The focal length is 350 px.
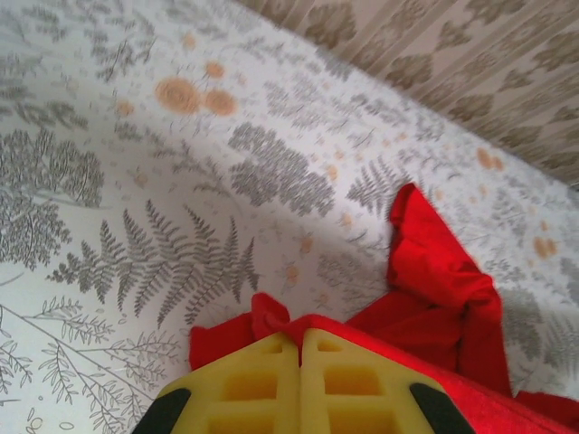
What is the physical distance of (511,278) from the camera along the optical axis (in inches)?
20.60

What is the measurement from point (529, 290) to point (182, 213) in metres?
0.531

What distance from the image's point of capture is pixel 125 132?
0.297 meters

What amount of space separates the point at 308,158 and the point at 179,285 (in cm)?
19.5

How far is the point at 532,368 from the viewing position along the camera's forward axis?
0.483m

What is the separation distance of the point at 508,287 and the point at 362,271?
0.278 meters

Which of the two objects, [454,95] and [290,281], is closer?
[290,281]

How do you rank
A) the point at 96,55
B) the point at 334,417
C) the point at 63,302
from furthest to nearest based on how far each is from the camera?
the point at 96,55, the point at 63,302, the point at 334,417

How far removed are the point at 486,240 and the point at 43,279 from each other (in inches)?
21.12

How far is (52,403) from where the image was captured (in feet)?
0.728

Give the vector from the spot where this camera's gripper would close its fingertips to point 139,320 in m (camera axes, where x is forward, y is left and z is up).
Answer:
(0.167, 0.115, -0.042)

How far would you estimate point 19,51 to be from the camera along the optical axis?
0.274m

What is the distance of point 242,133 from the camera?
0.357 metres

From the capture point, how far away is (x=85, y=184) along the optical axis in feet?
0.884

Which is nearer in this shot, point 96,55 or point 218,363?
point 218,363

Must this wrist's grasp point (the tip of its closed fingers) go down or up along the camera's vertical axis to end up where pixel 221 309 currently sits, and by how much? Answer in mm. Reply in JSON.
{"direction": "down", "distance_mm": 42}

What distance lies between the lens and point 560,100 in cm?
54.9

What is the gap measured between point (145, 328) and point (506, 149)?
0.699 metres

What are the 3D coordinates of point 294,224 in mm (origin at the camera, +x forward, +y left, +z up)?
(356, -2, -7)

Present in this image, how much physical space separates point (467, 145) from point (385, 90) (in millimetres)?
179

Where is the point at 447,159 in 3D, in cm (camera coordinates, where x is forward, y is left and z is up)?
(53.1, -23.4, 8.8)

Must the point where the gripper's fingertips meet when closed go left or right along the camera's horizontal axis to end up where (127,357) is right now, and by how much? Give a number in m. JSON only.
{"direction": "left", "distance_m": 0.120}

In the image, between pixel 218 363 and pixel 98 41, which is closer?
pixel 218 363

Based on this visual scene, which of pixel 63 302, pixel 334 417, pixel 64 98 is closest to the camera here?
pixel 334 417

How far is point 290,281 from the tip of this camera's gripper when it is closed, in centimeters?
24.2

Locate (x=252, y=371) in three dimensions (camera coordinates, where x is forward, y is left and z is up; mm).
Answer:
(71, 8, -31)

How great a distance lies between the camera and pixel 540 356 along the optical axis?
501 mm
